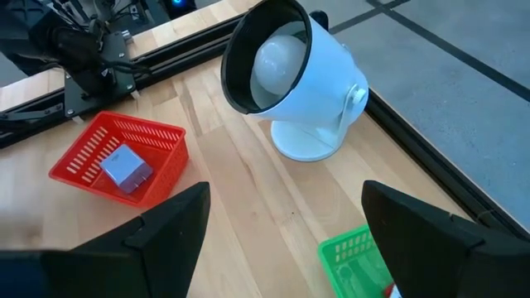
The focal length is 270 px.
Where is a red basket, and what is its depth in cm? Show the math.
Location: (168, 168)
Endpoints: (74, 141), (180, 174)
Size in the image = √((180 - 74)² + (174 - 141)²) = 111 px
Real size ≈ 15.0 cm
Distance = focal length × real size / size in the image = 270 × 15.0 / 111 = 36.5 cm
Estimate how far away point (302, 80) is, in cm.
21.9
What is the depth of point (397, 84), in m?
1.52
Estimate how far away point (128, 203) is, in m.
0.31
